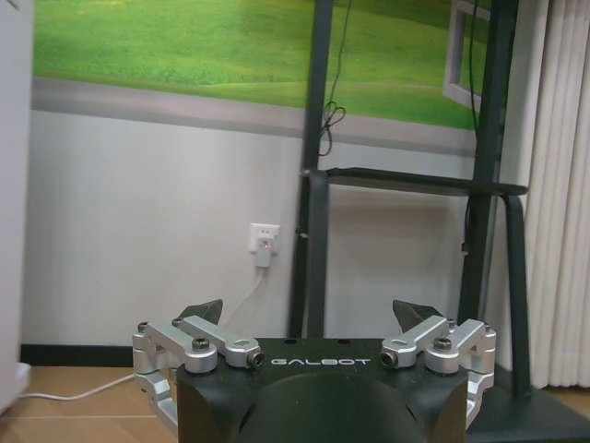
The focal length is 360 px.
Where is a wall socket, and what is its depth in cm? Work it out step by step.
Location: (259, 230)
Endpoints: (249, 237), (278, 238)
Span in pixels = √((278 - 249)² + (238 - 237)²) = 29 px
Physical span ≈ 8.1 cm
Distance from the camera = focal length × physical span / span in pixels = 360 × 8.1 / 29 = 100.6 cm
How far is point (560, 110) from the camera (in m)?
1.012
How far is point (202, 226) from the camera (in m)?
1.010
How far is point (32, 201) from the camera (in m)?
0.936
